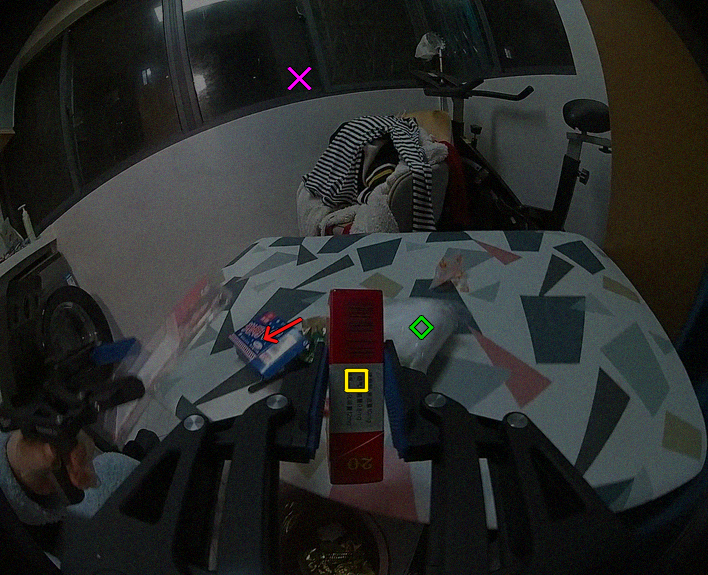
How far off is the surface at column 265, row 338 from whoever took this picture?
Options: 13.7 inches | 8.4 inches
13.7 inches
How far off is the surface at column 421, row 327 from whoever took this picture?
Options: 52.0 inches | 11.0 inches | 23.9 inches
11.0 inches
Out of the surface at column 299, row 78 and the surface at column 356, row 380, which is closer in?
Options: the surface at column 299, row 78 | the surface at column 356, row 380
the surface at column 356, row 380
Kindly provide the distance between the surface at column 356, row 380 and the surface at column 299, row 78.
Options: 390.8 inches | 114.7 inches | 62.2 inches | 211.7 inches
62.2 inches
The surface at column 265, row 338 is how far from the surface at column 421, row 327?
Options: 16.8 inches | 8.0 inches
8.0 inches
